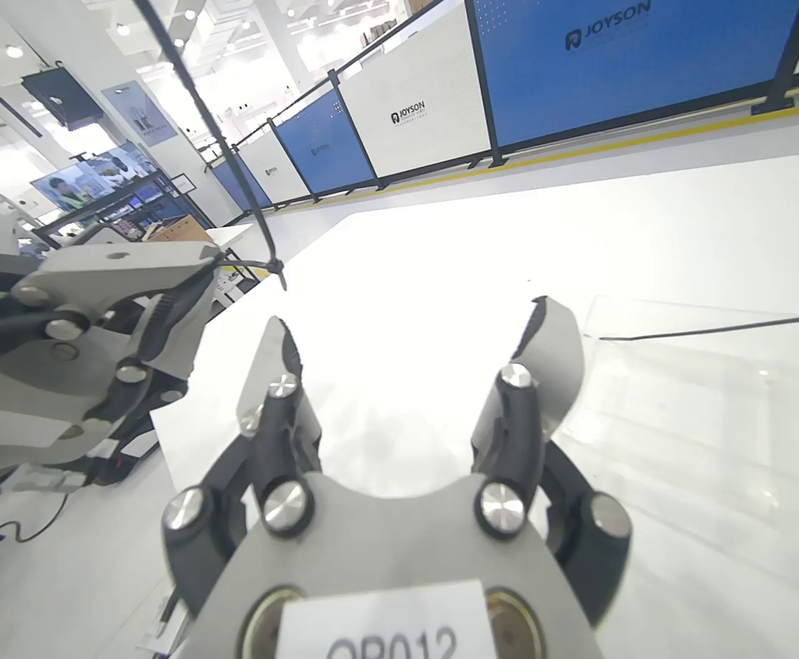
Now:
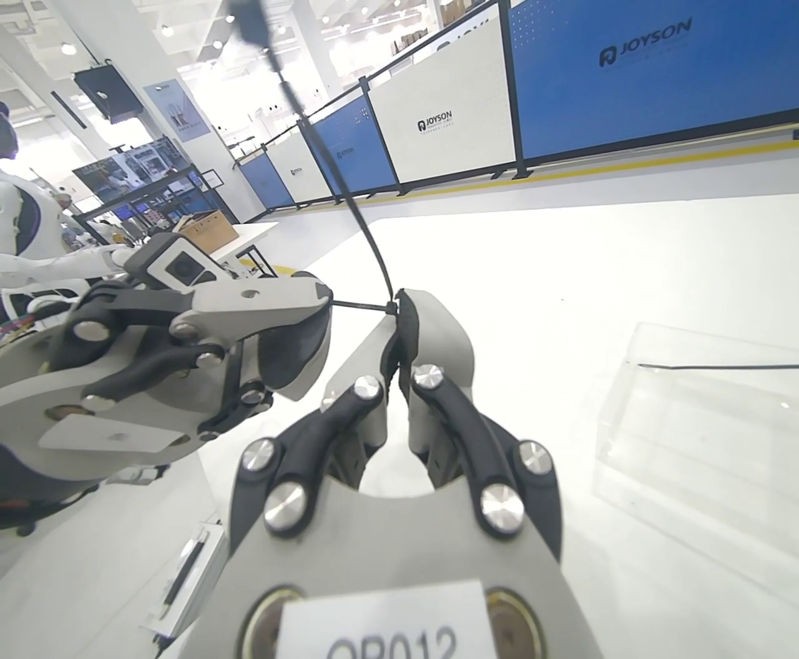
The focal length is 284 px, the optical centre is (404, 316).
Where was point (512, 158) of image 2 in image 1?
[487, 147]
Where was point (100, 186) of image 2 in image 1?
[63, 198]
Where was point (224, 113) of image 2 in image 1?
[191, 115]
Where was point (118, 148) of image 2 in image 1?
[79, 156]
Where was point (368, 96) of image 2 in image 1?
[339, 89]
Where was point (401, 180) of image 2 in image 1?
[378, 174]
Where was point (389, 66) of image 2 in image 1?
[358, 57]
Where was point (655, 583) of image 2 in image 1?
hidden
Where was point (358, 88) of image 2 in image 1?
[328, 82]
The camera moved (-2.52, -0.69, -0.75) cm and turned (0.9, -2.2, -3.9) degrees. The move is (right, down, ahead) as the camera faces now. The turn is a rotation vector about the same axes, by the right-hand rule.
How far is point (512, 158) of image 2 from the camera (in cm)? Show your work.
In image 1: (487, 147)
Lens distortion: small
With the camera's turn undone = (487, 147) rotated by (-0.9, 2.2, 3.9) degrees = (509, 157)
Parallax in x = 509 - 512 = -3 px, too small to triangulate
Depth by eye ≈ 224.2 cm
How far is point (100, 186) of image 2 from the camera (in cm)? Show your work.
In image 1: (63, 198)
Lens distortion: too large to triangulate
Depth by eye ≈ 306.5 cm
